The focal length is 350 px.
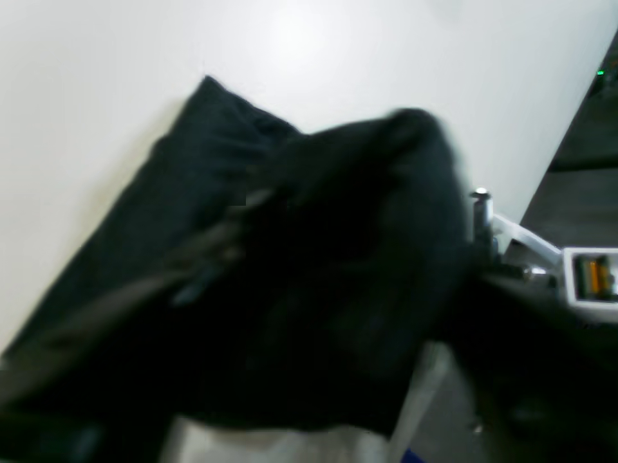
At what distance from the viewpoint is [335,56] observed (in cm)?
22.3

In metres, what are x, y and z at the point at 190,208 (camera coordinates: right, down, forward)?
(-0.054, -0.010, 0.164)

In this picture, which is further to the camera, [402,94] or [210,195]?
[402,94]

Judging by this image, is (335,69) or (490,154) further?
(490,154)

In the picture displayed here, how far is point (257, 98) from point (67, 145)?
0.093 metres

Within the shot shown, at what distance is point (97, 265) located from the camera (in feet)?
0.525

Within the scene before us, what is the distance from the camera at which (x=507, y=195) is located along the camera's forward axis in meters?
0.357

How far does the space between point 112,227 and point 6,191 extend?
1.50 inches

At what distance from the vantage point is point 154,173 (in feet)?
0.561

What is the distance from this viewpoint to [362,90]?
0.779 feet

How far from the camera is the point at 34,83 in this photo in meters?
0.145

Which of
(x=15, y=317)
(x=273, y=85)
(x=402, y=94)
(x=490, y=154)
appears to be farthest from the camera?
(x=490, y=154)

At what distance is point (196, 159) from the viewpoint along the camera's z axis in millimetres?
175

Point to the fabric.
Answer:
[315,271]

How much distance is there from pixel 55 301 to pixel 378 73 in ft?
0.751

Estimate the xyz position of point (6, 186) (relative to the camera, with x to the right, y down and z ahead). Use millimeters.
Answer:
(-117, -17, 143)

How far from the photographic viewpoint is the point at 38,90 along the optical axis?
146 millimetres
